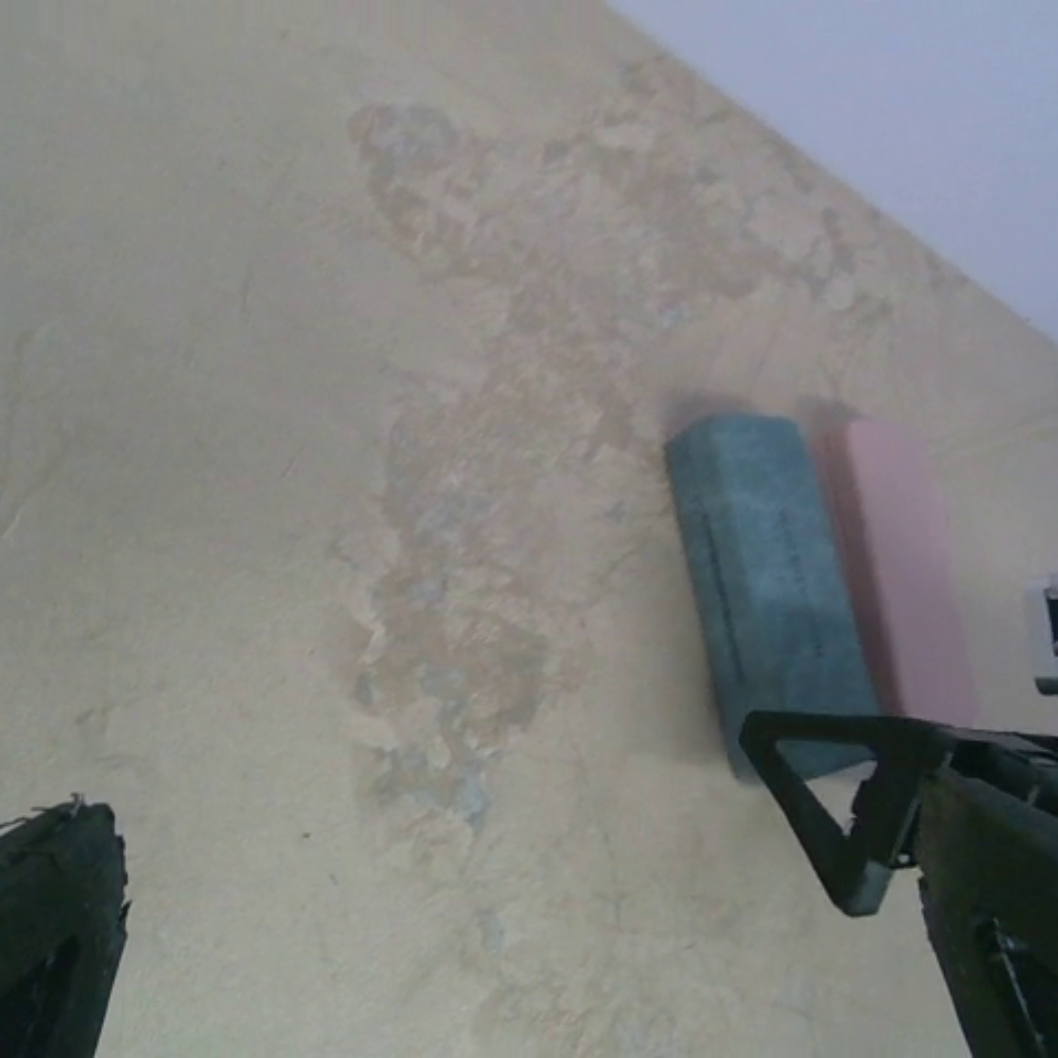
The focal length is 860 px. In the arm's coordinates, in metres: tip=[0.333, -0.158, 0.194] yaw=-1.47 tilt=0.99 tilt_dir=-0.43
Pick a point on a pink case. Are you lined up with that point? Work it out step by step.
Pink case: at (887, 505)
Going straight down, the gripper lands at: (119, 850)
Gap right in the picture ≈ 0.341 m
Gap up in the picture ≈ 0.164 m
Picture right, in the arm's axes = (cos(yaw), sin(yaw)) = (cos(-1.47), sin(-1.47)) = (0.101, -0.995)
Picture up, in the arm's axes = (-sin(yaw), cos(yaw)) = (0.995, 0.101)
Move = gap right × picture right + gap up × picture up = 0.341 × (0.101, -0.995) + 0.164 × (0.995, 0.101) = (0.198, -0.323) m
New position = tip + move = (0.333, -0.158) + (0.198, -0.323) = (0.531, -0.481) m
Distance to move = √(0.198² + (-0.323)²) = 0.379 m
Lined up (within 0.02 m)? 0.379 ≥ 0.02, so no
